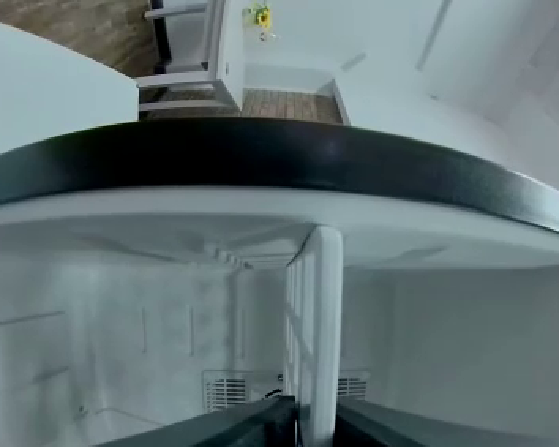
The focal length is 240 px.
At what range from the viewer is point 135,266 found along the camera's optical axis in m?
0.260

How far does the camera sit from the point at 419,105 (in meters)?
1.746

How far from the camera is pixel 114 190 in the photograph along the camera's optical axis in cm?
7.6

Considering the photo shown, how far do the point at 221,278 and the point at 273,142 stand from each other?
22.3cm

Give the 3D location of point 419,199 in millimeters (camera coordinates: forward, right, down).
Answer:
(61, 38, -8)

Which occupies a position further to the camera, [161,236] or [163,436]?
[161,236]

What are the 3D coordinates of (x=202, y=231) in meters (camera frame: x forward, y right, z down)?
(0.100, -0.032, 0.003)

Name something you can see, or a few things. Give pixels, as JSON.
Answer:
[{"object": "shelf", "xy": [316, 343]}]

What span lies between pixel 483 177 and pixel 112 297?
0.343m

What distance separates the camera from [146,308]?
0.250m

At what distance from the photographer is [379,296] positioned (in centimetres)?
25.5

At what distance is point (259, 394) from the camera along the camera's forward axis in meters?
0.230

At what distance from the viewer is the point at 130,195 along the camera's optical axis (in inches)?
2.98

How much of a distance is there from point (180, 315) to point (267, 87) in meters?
2.142

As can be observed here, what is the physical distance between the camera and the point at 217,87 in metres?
1.225

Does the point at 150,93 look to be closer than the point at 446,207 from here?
No

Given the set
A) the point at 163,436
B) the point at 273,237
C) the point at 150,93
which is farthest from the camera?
the point at 150,93

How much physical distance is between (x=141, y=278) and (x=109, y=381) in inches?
5.52
